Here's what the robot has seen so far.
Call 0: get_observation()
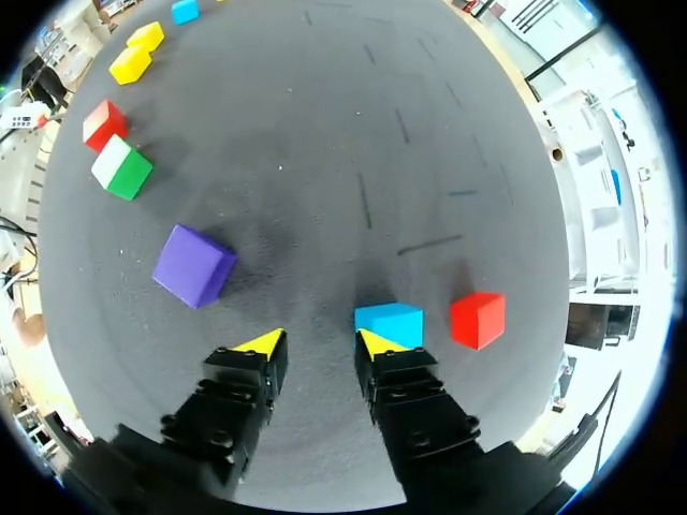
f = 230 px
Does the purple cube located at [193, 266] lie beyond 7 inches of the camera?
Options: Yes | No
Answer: No
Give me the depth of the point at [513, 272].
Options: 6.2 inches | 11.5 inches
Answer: 6.2 inches
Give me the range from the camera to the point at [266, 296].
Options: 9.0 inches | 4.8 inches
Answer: 4.8 inches
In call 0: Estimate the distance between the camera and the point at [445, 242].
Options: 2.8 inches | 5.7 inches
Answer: 5.7 inches
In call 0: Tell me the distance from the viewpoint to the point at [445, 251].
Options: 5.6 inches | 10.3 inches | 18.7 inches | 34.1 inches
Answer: 5.6 inches
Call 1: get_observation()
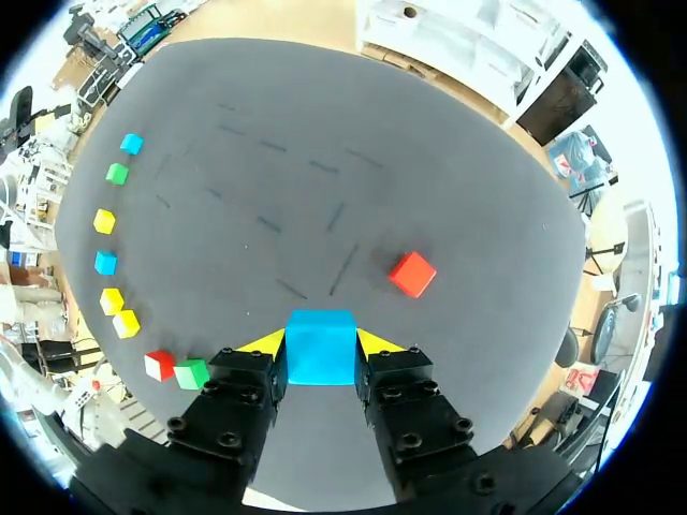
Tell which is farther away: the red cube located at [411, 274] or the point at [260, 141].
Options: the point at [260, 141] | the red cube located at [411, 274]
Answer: the point at [260, 141]
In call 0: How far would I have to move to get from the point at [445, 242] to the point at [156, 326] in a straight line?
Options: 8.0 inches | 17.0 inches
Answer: 8.0 inches
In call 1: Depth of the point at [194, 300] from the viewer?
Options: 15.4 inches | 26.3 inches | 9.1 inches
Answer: 9.1 inches
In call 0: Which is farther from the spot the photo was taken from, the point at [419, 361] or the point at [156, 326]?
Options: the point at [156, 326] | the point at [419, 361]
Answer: the point at [156, 326]
